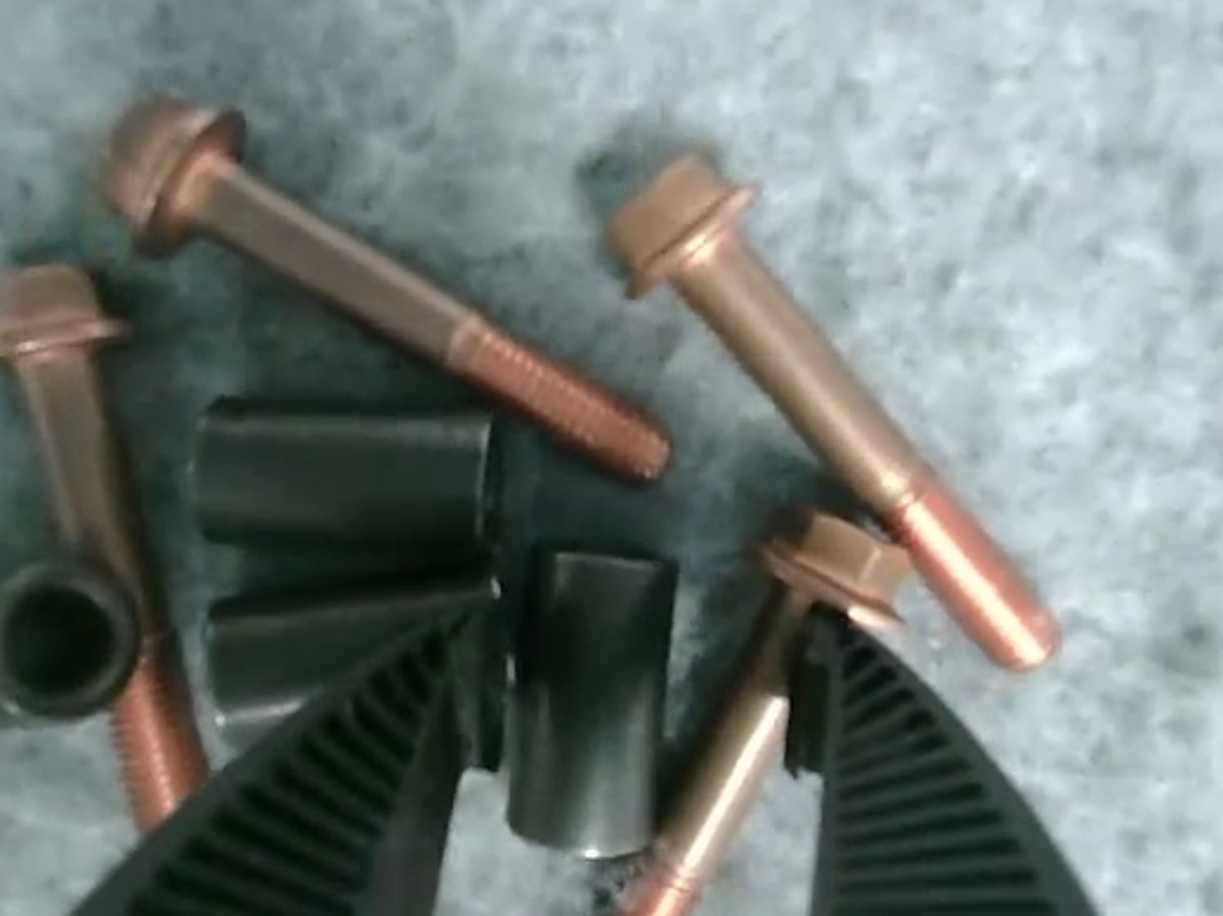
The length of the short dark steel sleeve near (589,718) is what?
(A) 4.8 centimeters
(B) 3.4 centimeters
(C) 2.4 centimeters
B
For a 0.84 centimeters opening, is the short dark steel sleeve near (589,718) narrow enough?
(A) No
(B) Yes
A
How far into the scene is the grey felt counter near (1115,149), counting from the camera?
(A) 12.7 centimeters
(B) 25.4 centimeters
A
